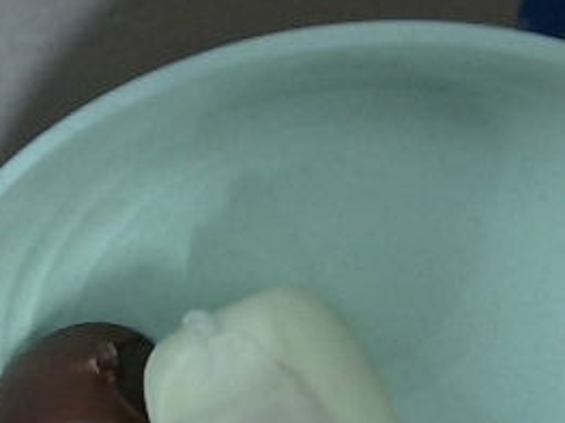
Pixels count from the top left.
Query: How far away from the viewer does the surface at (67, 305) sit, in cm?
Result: I'd say 21.4 cm.
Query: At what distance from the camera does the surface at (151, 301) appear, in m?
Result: It's about 0.215 m away.
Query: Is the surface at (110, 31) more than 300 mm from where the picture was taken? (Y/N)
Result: N
